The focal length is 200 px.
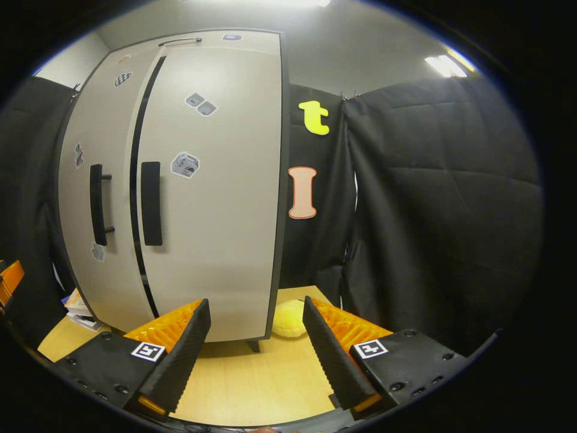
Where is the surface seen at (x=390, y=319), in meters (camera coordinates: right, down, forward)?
(0.538, 0.555, 0.723)

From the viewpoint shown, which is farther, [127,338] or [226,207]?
[226,207]

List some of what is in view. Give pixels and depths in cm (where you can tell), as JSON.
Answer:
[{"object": "yellow plush ball", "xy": [290, 317], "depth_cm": 56.3}, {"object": "light grey shoe cabinet", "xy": [212, 228], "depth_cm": 29.2}, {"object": "black vertical handle", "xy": [151, 203], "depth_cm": 21.8}, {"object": "wooden table", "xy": [254, 385]}]

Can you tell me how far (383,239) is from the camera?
86.3 centimetres

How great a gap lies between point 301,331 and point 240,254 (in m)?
0.45

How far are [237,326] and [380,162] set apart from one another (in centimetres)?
97.5

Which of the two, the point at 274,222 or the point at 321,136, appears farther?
the point at 321,136

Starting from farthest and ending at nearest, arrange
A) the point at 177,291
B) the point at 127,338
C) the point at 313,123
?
the point at 313,123, the point at 177,291, the point at 127,338

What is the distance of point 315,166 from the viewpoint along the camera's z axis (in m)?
1.04

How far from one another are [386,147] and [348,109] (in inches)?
18.49

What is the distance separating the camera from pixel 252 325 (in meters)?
0.38

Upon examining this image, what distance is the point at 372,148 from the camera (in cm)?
90.5

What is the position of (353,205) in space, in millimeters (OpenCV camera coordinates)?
(385, -75, 1091)

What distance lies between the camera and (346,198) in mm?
1084

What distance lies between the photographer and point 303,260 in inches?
43.42

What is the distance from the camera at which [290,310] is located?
58.7 cm

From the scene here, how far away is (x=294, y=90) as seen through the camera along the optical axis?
3.089 feet

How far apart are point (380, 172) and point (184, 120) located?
90.4 cm
